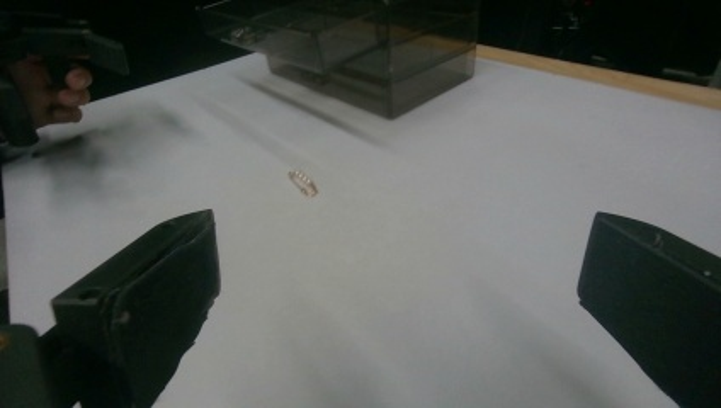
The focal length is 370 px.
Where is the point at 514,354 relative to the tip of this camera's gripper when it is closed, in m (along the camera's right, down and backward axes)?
(0.063, 0.064, -0.060)

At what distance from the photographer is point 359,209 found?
0.263 m

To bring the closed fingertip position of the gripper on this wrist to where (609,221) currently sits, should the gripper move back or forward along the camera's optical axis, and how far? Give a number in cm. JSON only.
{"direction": "back", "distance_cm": 3.4}

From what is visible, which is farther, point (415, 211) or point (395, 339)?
point (415, 211)

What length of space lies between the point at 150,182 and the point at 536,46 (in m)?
1.646

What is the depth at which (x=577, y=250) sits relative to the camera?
21.6 centimetres

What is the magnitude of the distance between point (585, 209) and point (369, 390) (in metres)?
0.181

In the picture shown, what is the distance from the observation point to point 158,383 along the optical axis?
0.065m

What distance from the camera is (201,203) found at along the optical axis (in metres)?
0.287

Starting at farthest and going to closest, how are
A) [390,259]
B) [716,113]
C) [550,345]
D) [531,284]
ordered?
[716,113] > [390,259] > [531,284] > [550,345]

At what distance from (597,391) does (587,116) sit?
0.850ft

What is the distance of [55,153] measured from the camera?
37.3 centimetres

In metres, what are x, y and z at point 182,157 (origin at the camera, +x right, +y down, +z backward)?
(-0.165, -0.043, -0.344)

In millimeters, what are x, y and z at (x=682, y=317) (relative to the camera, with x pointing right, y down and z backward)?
(58, 20, -66)

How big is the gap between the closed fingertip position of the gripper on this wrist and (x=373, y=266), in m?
0.114

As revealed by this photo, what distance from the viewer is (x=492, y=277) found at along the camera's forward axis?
0.207 meters

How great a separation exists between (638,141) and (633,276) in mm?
286

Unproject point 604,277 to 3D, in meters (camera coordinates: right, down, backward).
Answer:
(0.053, 0.016, -0.079)

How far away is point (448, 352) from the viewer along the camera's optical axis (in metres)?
0.176

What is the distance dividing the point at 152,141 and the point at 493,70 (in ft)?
1.265

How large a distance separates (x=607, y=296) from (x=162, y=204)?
0.298 metres

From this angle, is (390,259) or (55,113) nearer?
(390,259)

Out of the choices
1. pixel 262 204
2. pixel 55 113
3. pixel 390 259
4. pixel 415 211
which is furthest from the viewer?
pixel 55 113

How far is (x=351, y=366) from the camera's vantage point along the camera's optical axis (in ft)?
0.575

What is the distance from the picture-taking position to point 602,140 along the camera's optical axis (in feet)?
0.989

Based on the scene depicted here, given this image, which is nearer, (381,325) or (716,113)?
(381,325)

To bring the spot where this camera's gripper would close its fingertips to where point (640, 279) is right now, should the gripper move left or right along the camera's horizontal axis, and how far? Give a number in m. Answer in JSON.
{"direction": "right", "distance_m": 0.046}
